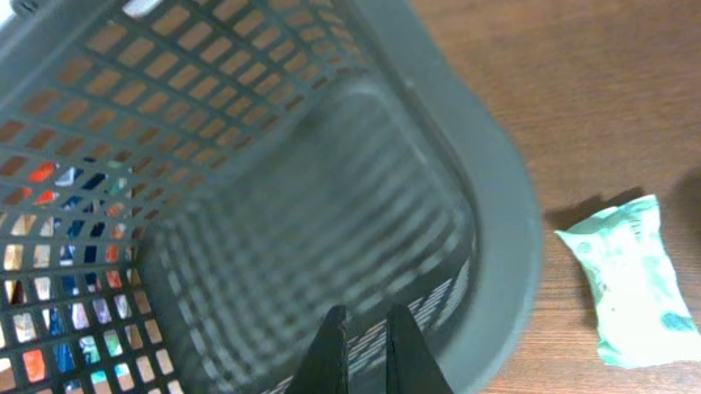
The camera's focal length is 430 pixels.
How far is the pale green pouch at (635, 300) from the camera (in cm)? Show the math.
Actual span: about 12.7 cm
Endpoints: (604, 210), (658, 364)
Apparent span = sqrt((658 - 604)^2 + (364 - 210)^2) = 163 px
Distance from the camera = focal length * actual span / apparent span = 430 * 12.7 / 163 = 33.5 cm
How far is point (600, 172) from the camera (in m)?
0.385
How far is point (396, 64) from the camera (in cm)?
16.6
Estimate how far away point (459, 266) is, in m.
0.392
